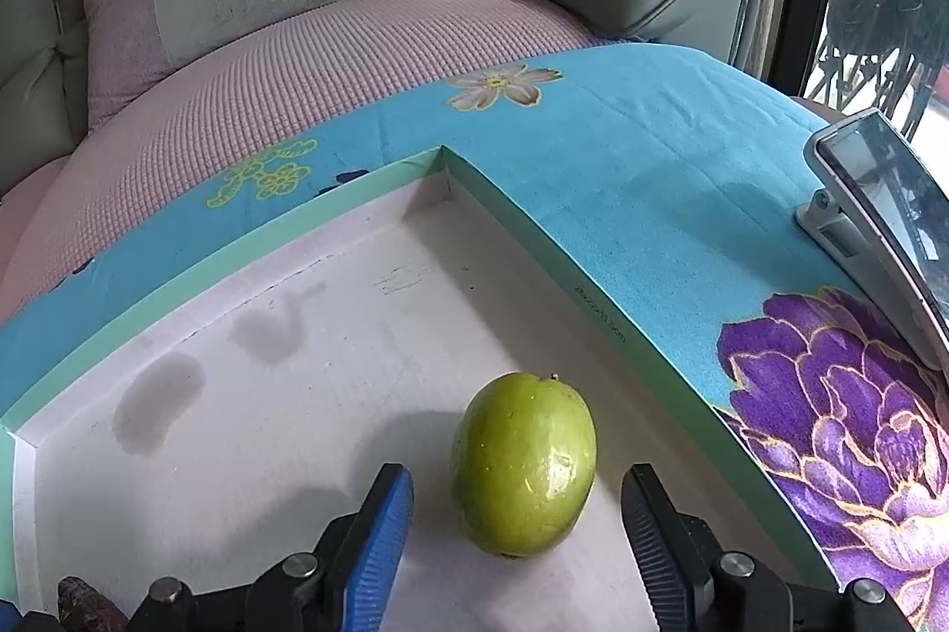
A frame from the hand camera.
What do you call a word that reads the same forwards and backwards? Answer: A palindrome
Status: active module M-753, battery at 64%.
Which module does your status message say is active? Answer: The active module is M-753.
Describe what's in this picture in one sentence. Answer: A gripper is poised around a smooth green fruit in a shallow, pale box that rests on a blue cloth with flower patterns.
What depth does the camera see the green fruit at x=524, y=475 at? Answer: 112 mm
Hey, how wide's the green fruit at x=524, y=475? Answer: 38 mm
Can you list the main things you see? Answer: I see a green fruit, a shallow box with a green rim, my gripper's fingers, a blue floral cloth, a pink textured fabric, a clip-like device and part of a dark brown object.
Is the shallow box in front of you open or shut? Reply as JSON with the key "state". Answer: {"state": "open"}
